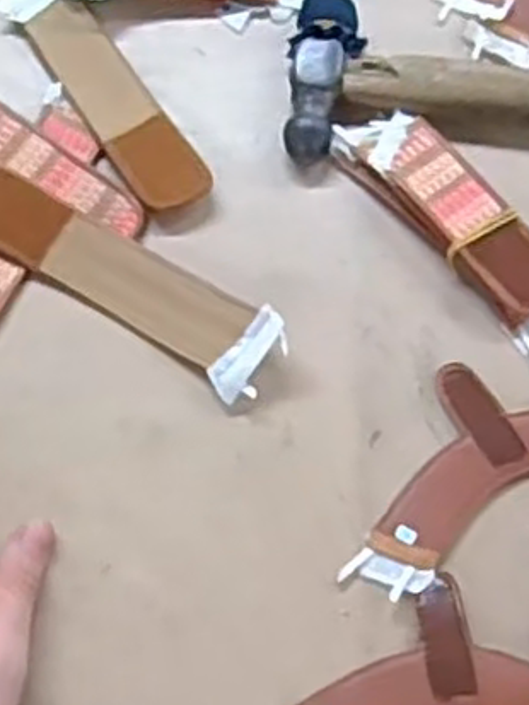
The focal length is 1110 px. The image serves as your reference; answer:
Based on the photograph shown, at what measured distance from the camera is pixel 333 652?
0.42 m

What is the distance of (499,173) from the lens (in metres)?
0.48

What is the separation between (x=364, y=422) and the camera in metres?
0.44

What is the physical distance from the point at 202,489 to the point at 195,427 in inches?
0.98

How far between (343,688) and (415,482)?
0.08 meters

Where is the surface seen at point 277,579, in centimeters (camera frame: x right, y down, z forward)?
(0.5, 8.6, 42.9)

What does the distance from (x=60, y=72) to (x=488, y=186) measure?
19.8 cm

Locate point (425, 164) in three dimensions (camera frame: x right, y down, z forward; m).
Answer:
(0.068, -0.080, 0.463)

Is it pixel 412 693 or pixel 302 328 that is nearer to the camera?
pixel 412 693

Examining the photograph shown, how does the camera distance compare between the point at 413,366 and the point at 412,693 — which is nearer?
the point at 412,693

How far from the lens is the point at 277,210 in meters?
0.48

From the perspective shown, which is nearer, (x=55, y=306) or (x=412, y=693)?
(x=412, y=693)

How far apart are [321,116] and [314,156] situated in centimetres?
1.8

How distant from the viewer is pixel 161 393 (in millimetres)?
454

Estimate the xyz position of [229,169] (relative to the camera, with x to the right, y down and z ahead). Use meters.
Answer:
(-0.015, -0.081, 0.485)

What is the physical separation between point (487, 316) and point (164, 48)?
191 mm

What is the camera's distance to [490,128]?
1.582 feet

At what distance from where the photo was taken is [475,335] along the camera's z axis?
1.483 ft

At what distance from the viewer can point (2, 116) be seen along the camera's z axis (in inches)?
18.98

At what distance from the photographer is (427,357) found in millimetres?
450

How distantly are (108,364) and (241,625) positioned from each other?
11.7 cm
